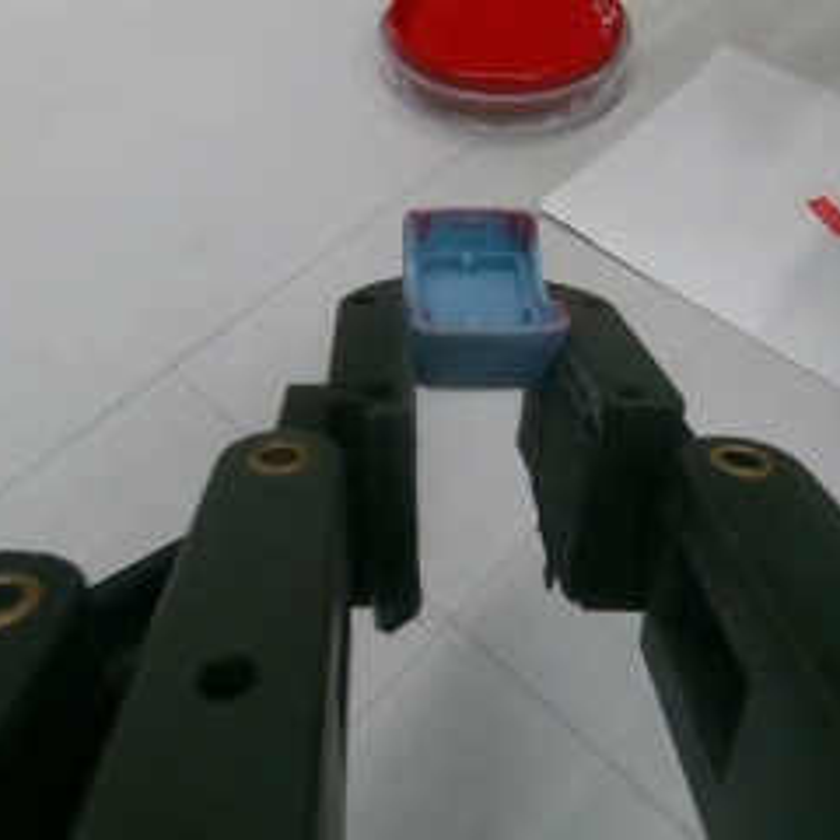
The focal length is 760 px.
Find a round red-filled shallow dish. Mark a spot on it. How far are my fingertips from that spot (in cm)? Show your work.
Where the fingertips would meet: pixel (450, 387), depth ≈ 10.8 cm
Round red-filled shallow dish: pixel (502, 61), depth ≈ 23.1 cm
Forward = object depth − fingertip depth = 23.1 − 10.8 = 12.3 cm
Right of the fingertips ≈ 2.1 cm
Down from the fingertips ≈ -10.5 cm
Total distance = √(forward² + right² + down²) = √(12.3² + 2.1² + (-10.5)²) = 16.3 cm
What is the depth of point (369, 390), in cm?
8.2
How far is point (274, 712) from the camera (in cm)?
4.8
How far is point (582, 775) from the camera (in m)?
0.133
